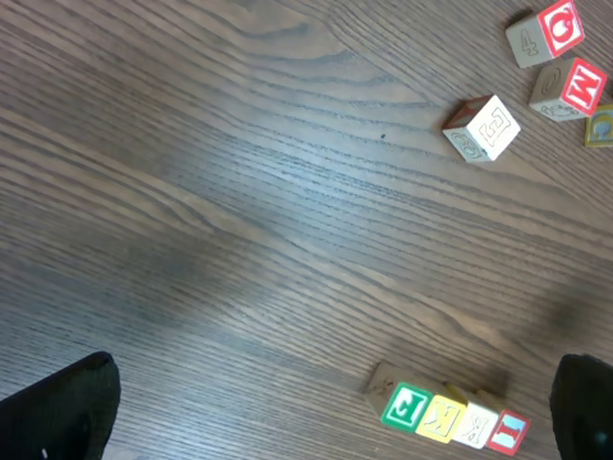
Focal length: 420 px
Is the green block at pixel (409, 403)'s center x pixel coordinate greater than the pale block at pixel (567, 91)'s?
no

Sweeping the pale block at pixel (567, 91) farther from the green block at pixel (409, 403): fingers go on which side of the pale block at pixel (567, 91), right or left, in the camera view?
left

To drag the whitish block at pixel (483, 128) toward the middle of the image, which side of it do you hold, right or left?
left

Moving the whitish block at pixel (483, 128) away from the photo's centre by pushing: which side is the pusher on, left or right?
left

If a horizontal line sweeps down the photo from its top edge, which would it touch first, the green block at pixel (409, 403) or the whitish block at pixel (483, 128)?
the whitish block

